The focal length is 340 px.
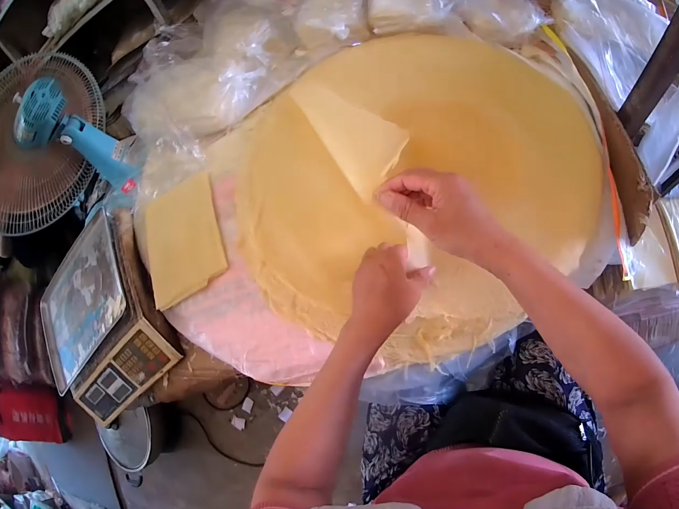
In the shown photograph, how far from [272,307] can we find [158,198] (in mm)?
331

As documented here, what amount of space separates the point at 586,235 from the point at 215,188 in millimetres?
588

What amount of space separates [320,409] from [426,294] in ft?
0.65

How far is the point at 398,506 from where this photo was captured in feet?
0.65

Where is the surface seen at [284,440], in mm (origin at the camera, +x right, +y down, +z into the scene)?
(-63, 180, 294)

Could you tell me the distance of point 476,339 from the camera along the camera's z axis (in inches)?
15.49

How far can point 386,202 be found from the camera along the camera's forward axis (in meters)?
0.31

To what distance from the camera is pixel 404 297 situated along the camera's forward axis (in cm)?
34.0

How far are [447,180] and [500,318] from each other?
21.3cm

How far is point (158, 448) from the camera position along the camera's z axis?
2.698ft

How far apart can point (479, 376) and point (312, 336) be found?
0.28m

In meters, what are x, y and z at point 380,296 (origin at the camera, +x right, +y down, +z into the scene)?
(0.041, 0.042, 0.335)

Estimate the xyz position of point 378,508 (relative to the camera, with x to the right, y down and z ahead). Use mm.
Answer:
(19, 193, 201)

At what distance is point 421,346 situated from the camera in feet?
1.32

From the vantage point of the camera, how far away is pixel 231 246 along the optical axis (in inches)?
19.58

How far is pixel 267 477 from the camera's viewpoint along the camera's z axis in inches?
10.95

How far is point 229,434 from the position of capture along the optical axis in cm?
92.3

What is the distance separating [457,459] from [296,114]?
0.56 metres
